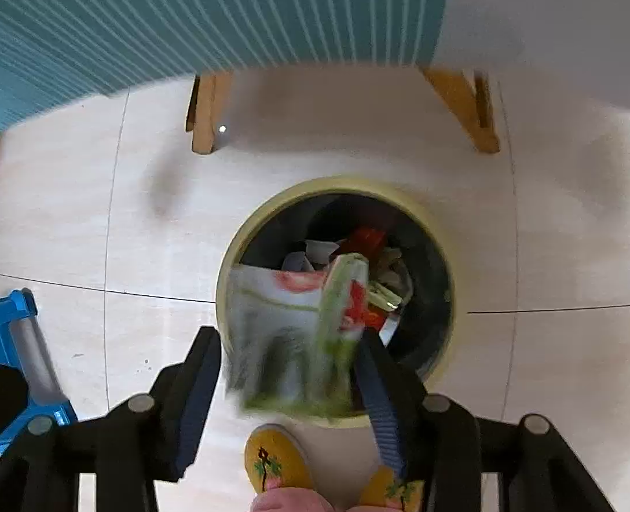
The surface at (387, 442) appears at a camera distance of 83 mm.
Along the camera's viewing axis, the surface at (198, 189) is 620 mm out.
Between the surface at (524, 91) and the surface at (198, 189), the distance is 650 mm.
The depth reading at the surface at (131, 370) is 628 mm.
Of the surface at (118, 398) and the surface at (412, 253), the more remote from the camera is the surface at (118, 398).
